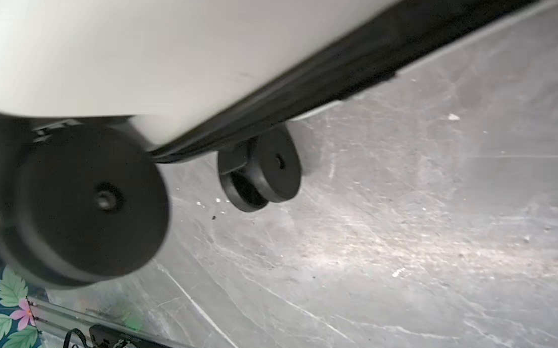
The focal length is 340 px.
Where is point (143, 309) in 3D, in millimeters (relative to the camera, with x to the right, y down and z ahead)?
(-185, 175, 441)

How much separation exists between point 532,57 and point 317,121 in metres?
0.132

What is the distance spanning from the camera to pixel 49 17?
0.065 metres

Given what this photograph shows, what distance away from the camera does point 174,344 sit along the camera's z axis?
42.5 cm

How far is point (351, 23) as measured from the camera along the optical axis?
0.356ft

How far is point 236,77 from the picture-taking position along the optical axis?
0.378 feet

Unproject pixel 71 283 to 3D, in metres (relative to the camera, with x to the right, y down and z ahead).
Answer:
(-0.080, 0.040, 0.123)

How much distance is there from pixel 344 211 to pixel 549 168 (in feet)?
0.422

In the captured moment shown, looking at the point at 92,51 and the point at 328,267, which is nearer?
the point at 92,51

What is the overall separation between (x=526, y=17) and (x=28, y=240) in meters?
0.261

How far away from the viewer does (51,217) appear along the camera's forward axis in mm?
111

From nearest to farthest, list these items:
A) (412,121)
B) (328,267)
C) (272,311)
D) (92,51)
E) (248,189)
(92,51) → (412,121) → (248,189) → (328,267) → (272,311)

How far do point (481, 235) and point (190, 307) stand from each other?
1.021 ft

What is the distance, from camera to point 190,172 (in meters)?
0.346

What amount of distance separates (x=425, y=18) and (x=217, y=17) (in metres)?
0.063

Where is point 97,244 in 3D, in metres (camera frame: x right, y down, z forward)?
(-0.067, 0.025, 0.120)

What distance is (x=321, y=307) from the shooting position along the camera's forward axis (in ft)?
0.997

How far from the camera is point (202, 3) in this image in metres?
0.076

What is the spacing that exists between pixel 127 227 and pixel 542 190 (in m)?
0.233

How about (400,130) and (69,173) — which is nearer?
(69,173)

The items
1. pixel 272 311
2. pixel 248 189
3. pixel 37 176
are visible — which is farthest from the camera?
pixel 272 311

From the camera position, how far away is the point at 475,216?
23.3 centimetres
